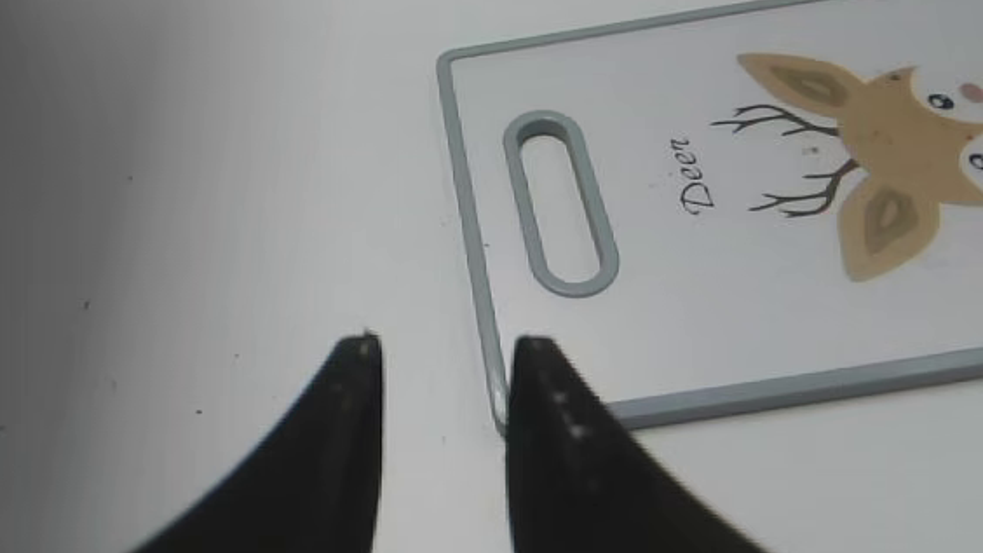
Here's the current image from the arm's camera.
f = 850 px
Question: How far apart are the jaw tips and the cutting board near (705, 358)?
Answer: 26.2 centimeters away.

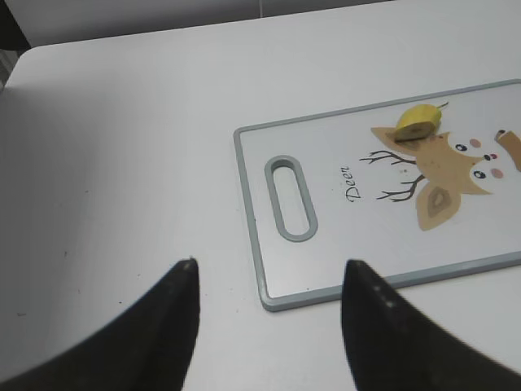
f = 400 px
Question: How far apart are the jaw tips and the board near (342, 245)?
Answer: 26.5 centimeters away.

